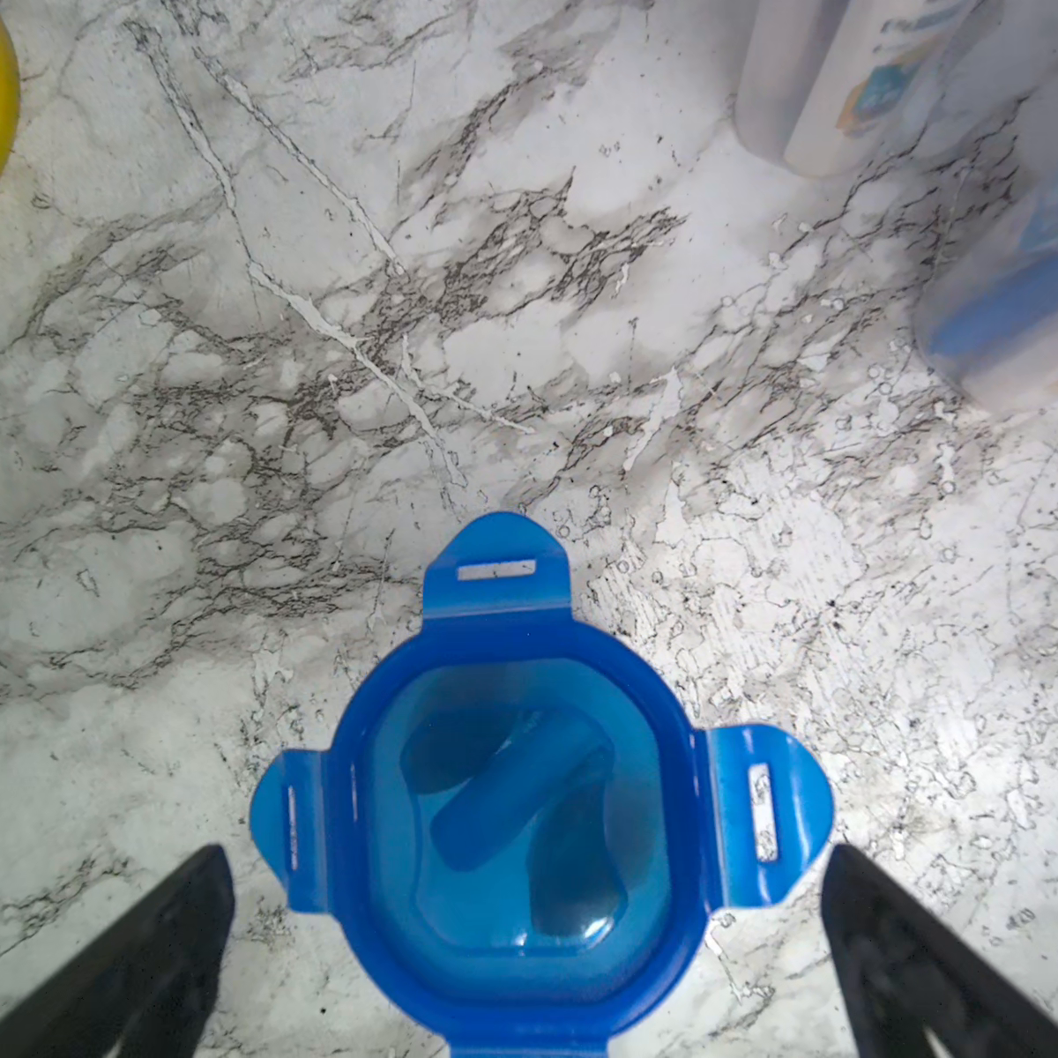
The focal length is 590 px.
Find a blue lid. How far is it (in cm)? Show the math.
Location: (520, 835)
Opposite edges: (388, 994), (655, 674)
Size in the image = √((655 − 388)² + (994 − 674)²) = 417 px
Actual size ≈ 7.8 cm
Depth = focal length × actual size ÷ size in the image = 590 × 7.8 ÷ 417 = 11.0 cm
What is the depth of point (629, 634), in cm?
25.9
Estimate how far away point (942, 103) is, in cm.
25.6
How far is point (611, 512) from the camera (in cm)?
26.3
